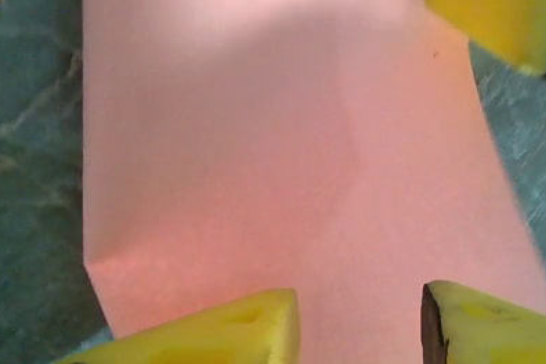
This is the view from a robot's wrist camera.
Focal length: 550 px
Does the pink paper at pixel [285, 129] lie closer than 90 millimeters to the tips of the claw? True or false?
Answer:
True
